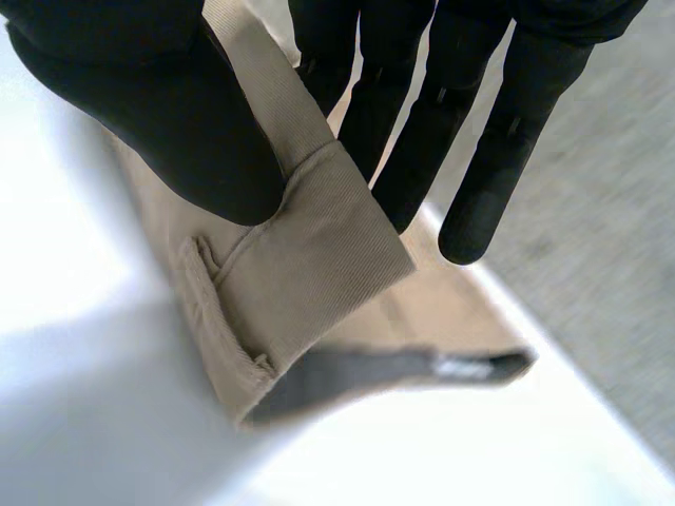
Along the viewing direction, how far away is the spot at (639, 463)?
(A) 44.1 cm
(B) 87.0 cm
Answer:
A
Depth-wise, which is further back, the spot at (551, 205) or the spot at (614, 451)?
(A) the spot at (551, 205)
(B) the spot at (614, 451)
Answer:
A
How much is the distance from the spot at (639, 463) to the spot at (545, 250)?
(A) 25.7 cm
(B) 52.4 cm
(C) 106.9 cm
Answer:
A
